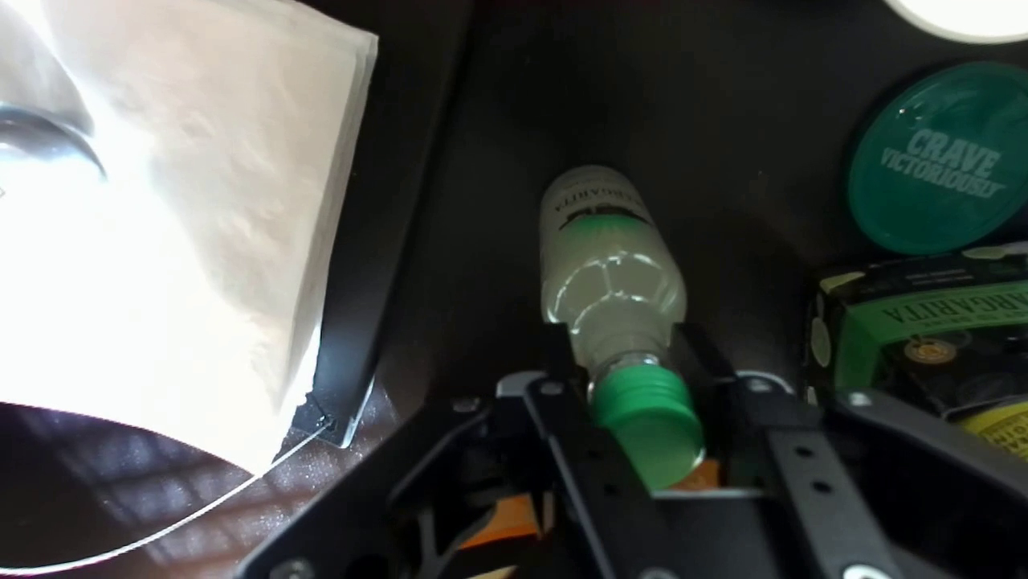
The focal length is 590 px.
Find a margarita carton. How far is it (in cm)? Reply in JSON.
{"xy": [932, 322], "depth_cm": 23.7}
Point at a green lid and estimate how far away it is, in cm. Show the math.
Location: (940, 157)
Edges: (936, 72), (936, 252)
Span in pixels = 252 - 72 = 180 px
True span ~ 8.4 cm
Distance = focal length * true span / span in pixels = 590 * 8.4 / 180 = 27.5 cm
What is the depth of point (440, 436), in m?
0.109
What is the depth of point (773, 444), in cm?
9.9
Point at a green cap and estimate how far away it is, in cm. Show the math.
Location: (646, 401)
Edges: (615, 370), (692, 469)
Span in pixels = sqrt((692 - 615)**2 + (469 - 370)**2) = 125 px
True span ~ 2.9 cm
Distance = focal length * true span / span in pixels = 590 * 2.9 / 125 = 13.7 cm
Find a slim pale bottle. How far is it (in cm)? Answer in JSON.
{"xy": [610, 258], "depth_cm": 18.4}
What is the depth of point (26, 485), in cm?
37.8
